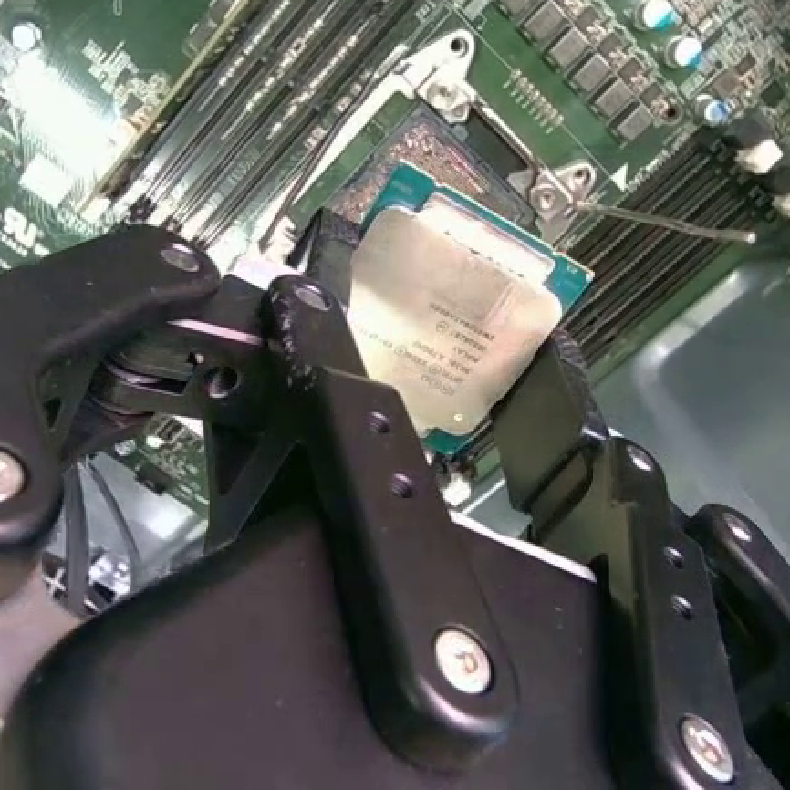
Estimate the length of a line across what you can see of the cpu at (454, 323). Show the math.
Physical size ≈ 4.3 cm
Opposite edges: (354, 261), (526, 368)
Size in the image = √((526 − 354)² + (368 − 261)²) = 203 px
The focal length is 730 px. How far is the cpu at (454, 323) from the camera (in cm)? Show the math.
Depth = focal length × physical size ÷ size in the image = 730 × 4.3 ÷ 203 = 15.5 cm
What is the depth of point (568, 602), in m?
0.088
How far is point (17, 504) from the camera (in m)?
0.061
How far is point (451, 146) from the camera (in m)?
0.223
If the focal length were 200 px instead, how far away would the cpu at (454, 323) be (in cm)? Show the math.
Depth = focal length × physical size ÷ size in the image = 200 × 4.3 ÷ 203 = 4.2 cm
